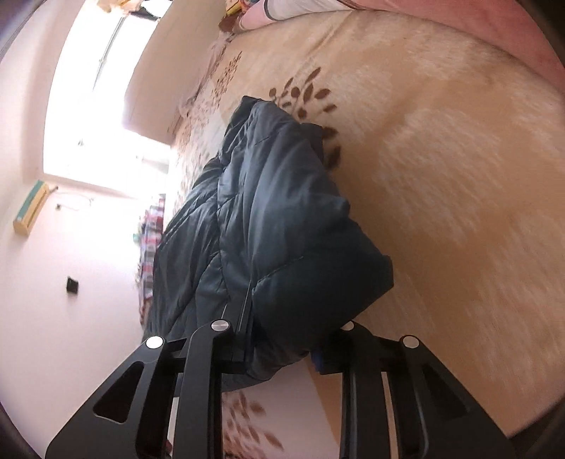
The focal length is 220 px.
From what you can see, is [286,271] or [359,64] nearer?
[286,271]

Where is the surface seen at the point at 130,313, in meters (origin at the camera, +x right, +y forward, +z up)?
(-1.416, 1.583, -0.744)

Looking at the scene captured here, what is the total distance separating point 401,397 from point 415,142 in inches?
6.22

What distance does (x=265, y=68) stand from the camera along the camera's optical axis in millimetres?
372

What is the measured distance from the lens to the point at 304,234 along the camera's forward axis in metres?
0.094

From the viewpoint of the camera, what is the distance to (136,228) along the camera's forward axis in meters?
2.157

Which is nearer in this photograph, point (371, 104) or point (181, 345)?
point (181, 345)

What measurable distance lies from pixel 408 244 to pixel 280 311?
0.097 metres

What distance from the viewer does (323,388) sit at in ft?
0.496

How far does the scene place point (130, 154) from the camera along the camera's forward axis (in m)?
2.850

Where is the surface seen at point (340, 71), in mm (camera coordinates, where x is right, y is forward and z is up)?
(69, 199, 189)

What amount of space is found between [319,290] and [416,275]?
8.1 cm

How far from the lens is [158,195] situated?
207.6 cm

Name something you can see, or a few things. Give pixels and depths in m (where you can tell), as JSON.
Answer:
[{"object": "blanket", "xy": [441, 176], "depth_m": 0.114}, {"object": "bright window", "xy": [81, 117]}, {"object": "pink cover", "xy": [494, 21]}]

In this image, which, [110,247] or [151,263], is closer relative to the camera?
[151,263]

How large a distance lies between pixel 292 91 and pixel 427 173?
9.32 inches

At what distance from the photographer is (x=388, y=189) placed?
14.6 centimetres

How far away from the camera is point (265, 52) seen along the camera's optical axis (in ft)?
1.319
